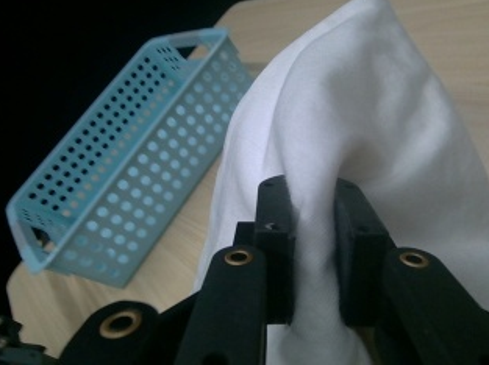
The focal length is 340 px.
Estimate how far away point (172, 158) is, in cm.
34.5
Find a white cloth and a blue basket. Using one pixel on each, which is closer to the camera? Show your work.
White cloth: at (346, 116), depth ≈ 9.9 cm
Blue basket: at (96, 205), depth ≈ 30.2 cm
Comparison: 9.9 < 30.2
Closer: white cloth
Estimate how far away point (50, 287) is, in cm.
42.9
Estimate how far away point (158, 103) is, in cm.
51.7
